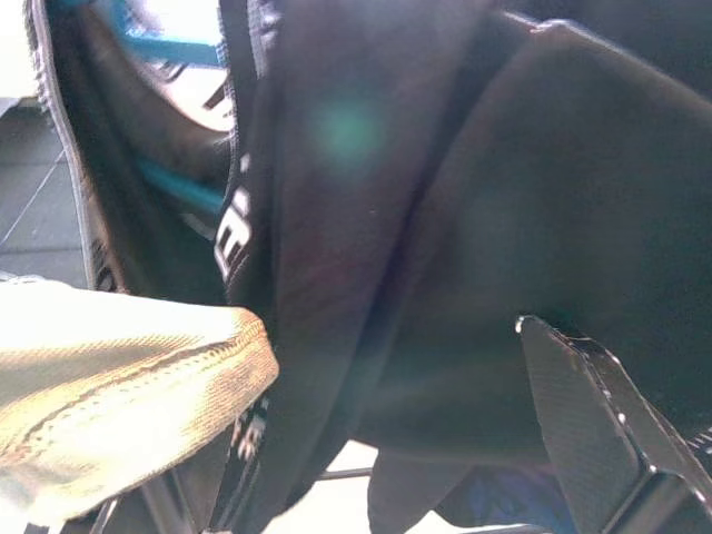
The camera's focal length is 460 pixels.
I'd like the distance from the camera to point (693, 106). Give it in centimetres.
8.2 cm
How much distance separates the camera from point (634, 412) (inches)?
2.8 in
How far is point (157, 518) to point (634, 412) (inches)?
3.0 in
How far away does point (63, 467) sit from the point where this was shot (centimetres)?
6.0 cm
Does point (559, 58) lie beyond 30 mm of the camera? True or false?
true
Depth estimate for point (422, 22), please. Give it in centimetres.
8.6 cm
